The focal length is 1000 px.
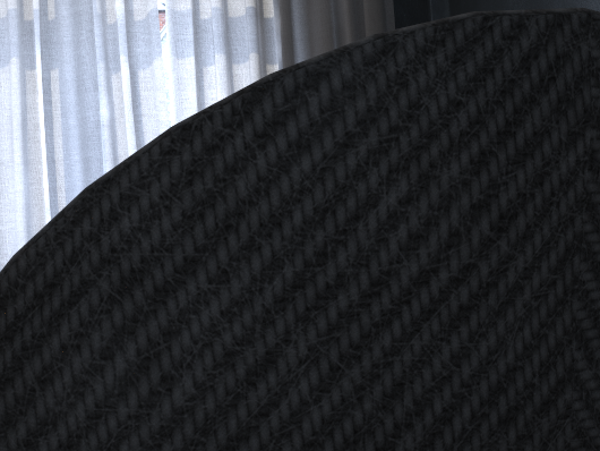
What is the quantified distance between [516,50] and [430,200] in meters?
0.06

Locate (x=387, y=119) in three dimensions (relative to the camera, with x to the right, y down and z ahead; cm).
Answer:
(3, -4, 35)

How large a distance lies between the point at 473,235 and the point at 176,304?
0.11 meters

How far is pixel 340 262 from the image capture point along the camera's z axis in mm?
357

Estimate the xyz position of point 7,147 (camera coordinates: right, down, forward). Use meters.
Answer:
(-1.08, -0.29, 3.67)

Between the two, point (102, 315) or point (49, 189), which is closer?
point (102, 315)

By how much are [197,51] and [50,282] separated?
3.58 metres

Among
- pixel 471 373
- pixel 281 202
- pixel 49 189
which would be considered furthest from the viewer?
pixel 49 189

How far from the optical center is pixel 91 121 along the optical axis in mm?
3727

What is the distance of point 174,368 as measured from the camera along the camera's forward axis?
1.17ft

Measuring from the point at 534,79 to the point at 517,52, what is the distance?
0.01 m

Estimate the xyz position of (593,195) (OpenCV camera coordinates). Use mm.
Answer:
(112, -12, 390)

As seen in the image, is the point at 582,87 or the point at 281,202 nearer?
the point at 281,202

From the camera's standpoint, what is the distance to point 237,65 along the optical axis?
3901mm

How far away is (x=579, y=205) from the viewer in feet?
1.27

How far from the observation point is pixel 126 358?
1.17ft

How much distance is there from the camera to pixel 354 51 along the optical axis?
353mm

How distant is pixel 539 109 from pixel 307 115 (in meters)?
0.09

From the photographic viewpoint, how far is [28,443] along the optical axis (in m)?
0.36

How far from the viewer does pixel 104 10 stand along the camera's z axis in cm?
377

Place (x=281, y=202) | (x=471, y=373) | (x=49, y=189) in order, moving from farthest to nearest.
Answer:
(x=49, y=189), (x=471, y=373), (x=281, y=202)

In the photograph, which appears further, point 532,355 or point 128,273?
point 532,355

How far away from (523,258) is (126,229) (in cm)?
15
